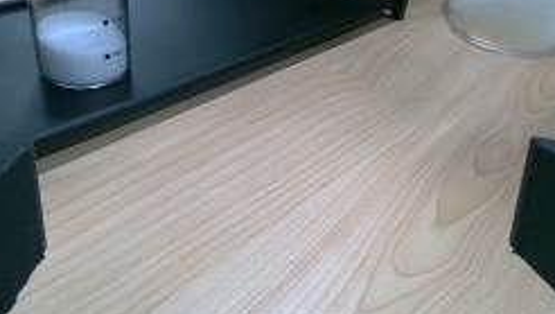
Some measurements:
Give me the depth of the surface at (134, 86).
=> 31.9 cm
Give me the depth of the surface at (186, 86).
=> 32.7 cm
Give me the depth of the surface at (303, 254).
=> 23.4 cm
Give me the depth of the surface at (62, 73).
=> 30.1 cm
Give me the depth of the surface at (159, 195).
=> 25.1 cm
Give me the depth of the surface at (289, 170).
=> 28.4 cm
